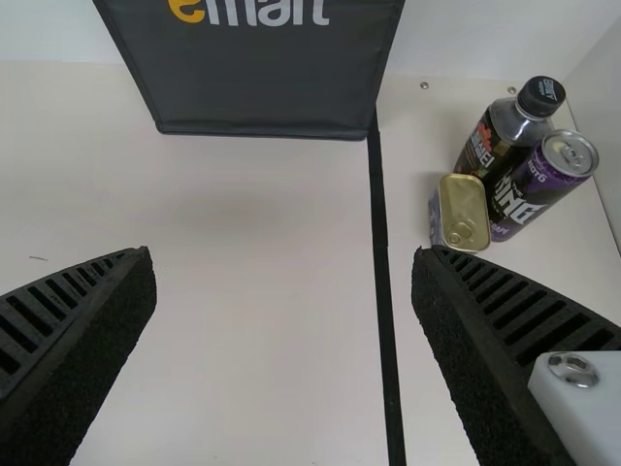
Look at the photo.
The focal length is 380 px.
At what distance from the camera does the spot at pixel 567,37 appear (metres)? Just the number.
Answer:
0.534
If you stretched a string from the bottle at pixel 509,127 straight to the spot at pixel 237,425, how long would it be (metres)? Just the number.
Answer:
0.415
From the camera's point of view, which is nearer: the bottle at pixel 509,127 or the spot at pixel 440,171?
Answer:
bottle at pixel 509,127
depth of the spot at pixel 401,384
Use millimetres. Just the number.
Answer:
404
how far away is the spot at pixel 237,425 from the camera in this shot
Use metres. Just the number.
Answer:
0.379
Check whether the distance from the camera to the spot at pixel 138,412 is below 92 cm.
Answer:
Yes
